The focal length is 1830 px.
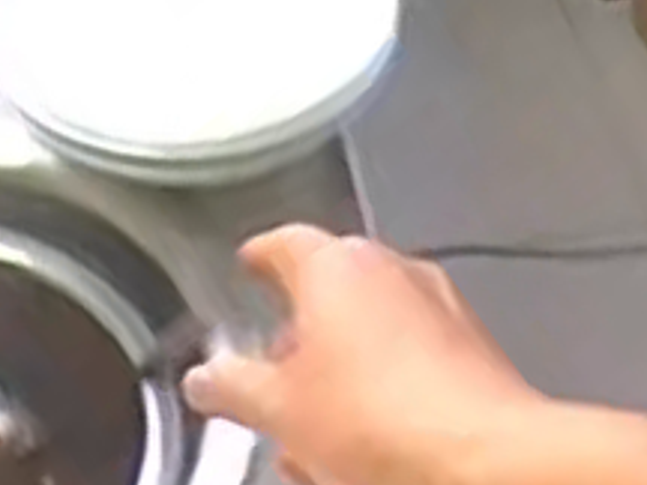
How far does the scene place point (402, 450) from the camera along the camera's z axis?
0.471 meters

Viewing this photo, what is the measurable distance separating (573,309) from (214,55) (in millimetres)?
1002

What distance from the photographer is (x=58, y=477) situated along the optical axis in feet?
2.241

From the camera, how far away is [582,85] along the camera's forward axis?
6.099 ft

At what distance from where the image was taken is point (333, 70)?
66.6cm

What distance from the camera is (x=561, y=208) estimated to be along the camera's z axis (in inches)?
69.91

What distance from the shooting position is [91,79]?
665mm

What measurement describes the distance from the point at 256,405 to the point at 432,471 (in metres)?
0.073

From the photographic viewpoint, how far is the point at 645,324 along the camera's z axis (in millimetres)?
1594

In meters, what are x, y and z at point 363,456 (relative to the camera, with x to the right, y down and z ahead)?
(0.011, 0.056, 0.478)

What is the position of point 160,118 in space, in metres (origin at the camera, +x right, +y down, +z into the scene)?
(-0.059, -0.044, 0.659)

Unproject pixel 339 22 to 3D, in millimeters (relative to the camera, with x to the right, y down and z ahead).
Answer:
(6, -80, 673)

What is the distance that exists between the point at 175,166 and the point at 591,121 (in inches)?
47.95

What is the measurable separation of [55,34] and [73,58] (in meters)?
0.013

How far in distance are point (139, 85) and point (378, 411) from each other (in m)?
0.224

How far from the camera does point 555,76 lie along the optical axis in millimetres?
1881

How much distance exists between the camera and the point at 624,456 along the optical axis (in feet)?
1.431
